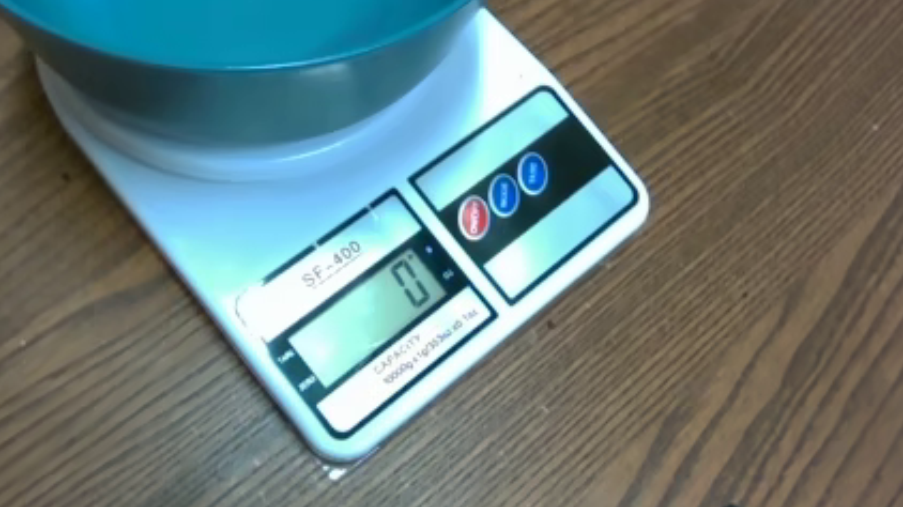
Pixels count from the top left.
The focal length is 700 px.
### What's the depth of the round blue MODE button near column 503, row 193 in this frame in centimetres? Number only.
24.2

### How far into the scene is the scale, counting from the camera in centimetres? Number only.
22.9

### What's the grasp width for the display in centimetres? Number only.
2.0

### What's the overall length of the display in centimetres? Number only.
5.0

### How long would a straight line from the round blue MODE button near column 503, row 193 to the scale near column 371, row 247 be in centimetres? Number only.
5.2

